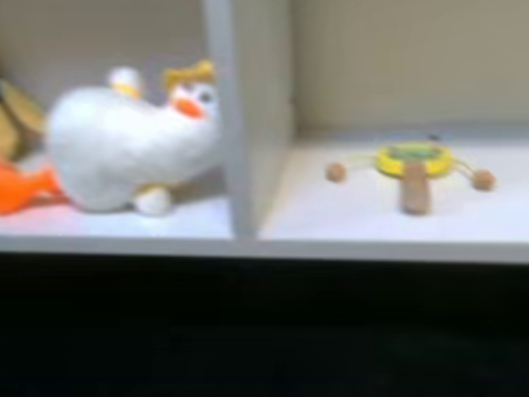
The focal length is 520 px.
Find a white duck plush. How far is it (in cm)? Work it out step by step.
Location: (129, 145)
Opposite edges: (95, 89), (107, 211)
Apparent size = √((107 - 95)² + (211 - 89)²) = 123 px
True size ≈ 7.5 cm
Depth = focal length × true size / apparent size = 520 × 7.5 / 123 = 31.7 cm
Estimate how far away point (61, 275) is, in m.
0.449
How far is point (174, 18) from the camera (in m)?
0.411
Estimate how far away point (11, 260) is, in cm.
48.1
